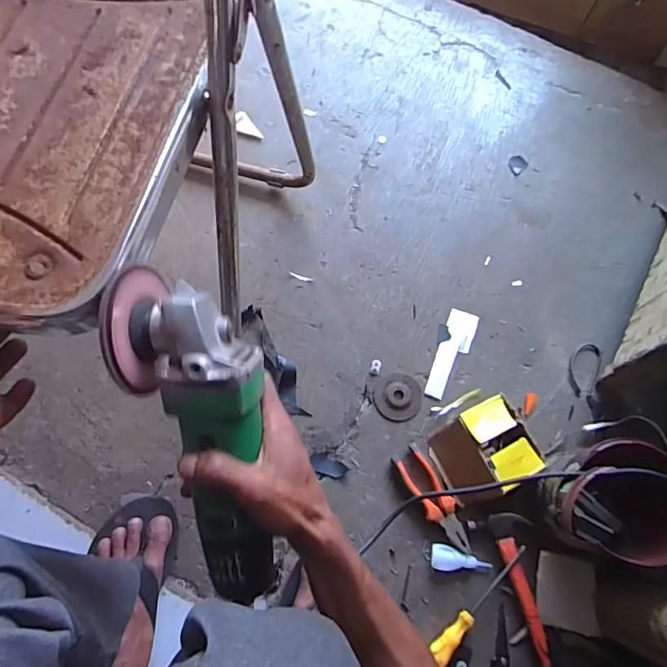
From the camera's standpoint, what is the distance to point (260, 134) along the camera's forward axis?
0.858 meters

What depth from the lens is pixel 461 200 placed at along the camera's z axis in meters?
0.840

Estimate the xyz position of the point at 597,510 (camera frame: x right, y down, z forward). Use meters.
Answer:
(0.370, 0.249, 0.656)

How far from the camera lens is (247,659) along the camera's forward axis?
0.815 feet

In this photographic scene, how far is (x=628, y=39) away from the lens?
105.9cm

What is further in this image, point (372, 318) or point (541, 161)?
point (541, 161)

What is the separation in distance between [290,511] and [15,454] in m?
0.557

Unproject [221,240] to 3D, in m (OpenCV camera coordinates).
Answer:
(-0.112, -0.093, 0.468)

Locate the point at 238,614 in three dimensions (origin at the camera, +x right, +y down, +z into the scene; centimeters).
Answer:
(-5.8, 17.1, 28.5)

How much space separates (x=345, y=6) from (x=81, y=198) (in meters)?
0.881

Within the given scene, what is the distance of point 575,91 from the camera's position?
917mm

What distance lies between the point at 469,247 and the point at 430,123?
265 millimetres

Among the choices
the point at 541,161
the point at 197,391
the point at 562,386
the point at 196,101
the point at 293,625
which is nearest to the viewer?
the point at 293,625

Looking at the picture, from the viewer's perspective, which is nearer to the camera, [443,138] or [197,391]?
[197,391]

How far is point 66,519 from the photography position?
646 millimetres

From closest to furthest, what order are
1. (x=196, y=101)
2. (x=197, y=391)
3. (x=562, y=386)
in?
(x=197, y=391), (x=196, y=101), (x=562, y=386)

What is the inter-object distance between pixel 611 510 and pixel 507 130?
0.677m

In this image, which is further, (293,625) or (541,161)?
(541,161)

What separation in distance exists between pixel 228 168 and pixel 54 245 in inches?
6.24

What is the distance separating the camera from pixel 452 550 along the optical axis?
0.651m

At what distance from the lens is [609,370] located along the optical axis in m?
0.699

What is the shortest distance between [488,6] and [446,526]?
1.180m

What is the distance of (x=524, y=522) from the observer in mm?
654
